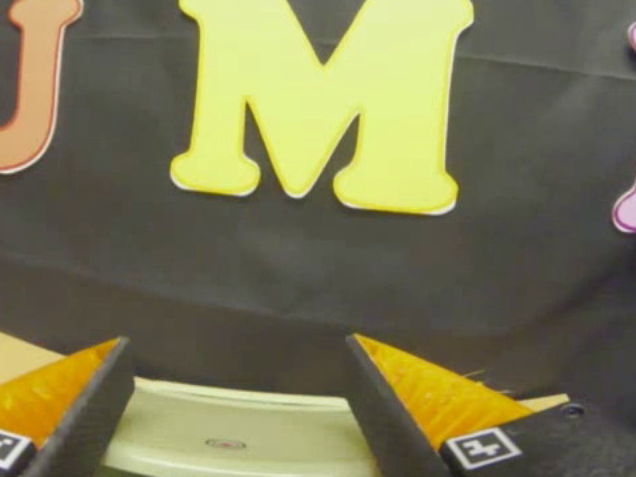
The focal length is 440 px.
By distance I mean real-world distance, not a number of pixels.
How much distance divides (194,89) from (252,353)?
1.377ft

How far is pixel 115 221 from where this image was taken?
52.9 centimetres

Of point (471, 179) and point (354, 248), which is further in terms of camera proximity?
point (354, 248)

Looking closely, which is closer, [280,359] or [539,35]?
[539,35]

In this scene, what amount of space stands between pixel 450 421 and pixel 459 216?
42.4 cm

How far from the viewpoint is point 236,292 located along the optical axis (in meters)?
0.557

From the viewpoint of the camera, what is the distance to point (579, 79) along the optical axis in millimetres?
400

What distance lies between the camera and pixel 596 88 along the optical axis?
39.7cm

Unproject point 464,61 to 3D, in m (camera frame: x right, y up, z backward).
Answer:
(0.175, 0.215, -0.422)

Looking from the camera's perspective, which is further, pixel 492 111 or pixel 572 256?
pixel 572 256

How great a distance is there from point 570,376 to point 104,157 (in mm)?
807

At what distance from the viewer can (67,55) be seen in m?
0.433

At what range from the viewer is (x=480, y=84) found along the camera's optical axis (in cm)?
43.0

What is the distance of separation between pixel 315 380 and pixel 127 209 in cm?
39.6

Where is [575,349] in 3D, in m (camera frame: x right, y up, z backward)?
(0.404, -0.215, -0.550)

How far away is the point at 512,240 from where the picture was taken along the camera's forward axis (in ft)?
1.619

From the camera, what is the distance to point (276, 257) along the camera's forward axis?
541 mm
